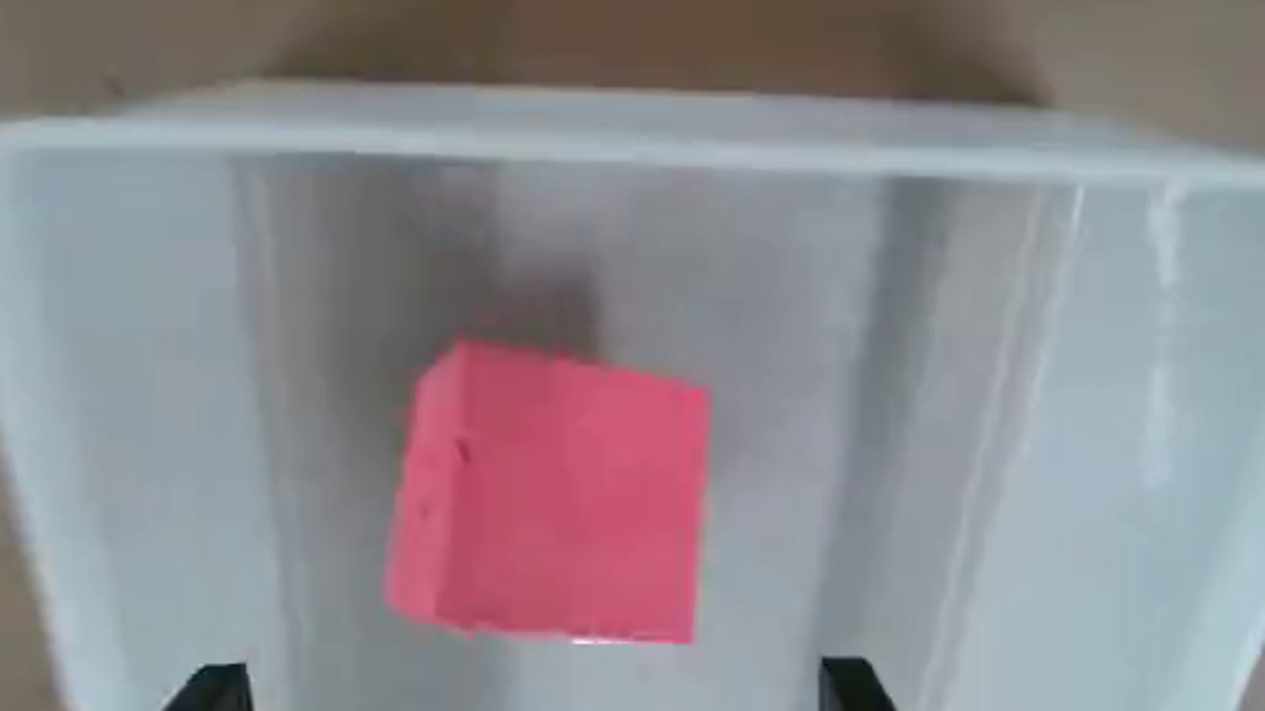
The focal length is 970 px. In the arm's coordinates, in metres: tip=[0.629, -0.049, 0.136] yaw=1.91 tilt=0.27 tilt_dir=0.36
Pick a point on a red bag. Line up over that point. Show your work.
Red bag: at (548, 498)
Going straight down, the gripper lands at: (559, 439)
Offset right in the picture ≈ -0.002 m
Offset up in the picture ≈ -0.010 m
Picture right, in the arm's axes = (cos(yaw), sin(yaw)) = (cos(1.91), sin(1.91)) = (-0.333, 0.943)
Picture up, in the arm's axes = (-sin(yaw), cos(yaw)) = (-0.943, -0.333)
Move = offset right × picture right + offset up × picture up = -0.002 × (-0.333, 0.943) + (-0.010) × (-0.943, -0.333) = (0.010, 0.001) m
New position = tip + move = (0.629, -0.049) + (0.010, 0.001) = (0.639, -0.048) m
Distance to move = √(0.010² + 0.001²) = 0.010 m
Lined up to begin with (within 0.02 m)? 0.010 < 0.02, so yes
